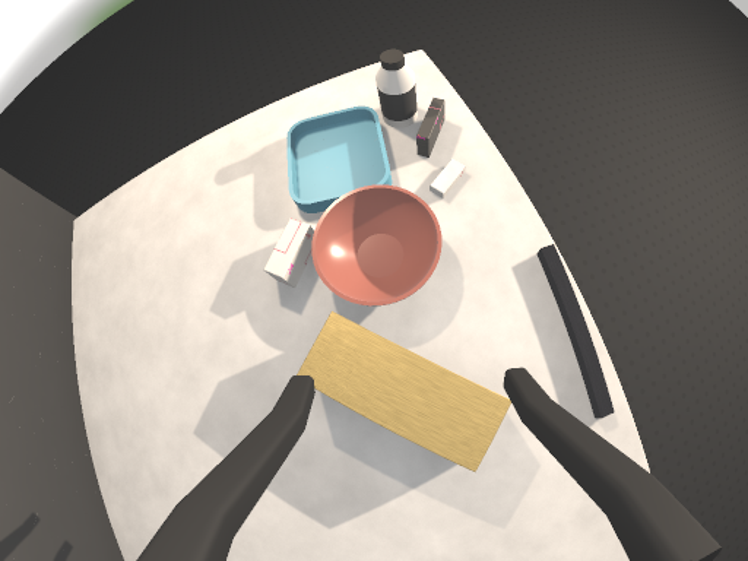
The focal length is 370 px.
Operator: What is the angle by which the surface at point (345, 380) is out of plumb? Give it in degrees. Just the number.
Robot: 90
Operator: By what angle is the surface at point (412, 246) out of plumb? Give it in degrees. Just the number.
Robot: 56
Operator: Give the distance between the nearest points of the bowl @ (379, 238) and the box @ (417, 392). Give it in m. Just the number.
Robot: 0.019
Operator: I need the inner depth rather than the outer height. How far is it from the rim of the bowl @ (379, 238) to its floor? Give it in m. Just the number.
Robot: 0.042
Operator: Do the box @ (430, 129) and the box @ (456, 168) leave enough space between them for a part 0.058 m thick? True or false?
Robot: False.
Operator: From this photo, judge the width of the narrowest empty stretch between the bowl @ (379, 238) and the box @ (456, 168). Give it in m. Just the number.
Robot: 0.044
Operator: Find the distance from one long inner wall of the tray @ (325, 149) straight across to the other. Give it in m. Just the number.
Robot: 0.122
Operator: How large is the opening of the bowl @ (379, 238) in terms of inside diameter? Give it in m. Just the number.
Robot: 0.135
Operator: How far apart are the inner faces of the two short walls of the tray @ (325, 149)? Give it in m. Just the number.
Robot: 0.137
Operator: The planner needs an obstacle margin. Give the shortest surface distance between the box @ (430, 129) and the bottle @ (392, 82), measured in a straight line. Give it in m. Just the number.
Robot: 0.023
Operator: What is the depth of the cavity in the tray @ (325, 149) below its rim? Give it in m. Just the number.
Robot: 0.020
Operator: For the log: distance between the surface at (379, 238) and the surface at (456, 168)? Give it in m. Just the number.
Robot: 0.135
